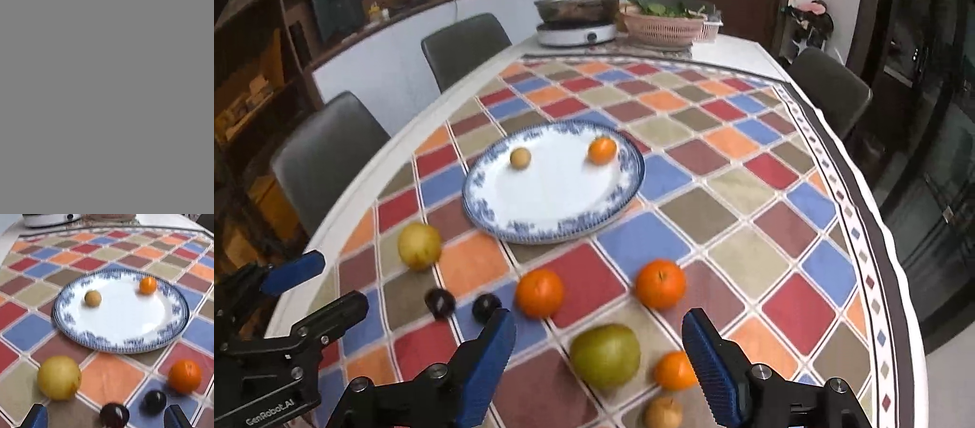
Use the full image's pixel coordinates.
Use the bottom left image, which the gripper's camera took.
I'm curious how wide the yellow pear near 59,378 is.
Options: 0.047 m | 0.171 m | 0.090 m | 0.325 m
0.047 m
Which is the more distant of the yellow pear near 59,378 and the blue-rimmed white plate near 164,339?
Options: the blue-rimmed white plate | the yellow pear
the blue-rimmed white plate
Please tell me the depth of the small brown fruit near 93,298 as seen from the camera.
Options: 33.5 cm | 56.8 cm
33.5 cm
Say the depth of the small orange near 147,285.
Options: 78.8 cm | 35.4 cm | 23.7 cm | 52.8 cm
35.4 cm
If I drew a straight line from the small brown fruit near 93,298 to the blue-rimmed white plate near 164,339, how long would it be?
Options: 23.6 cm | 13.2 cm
13.2 cm
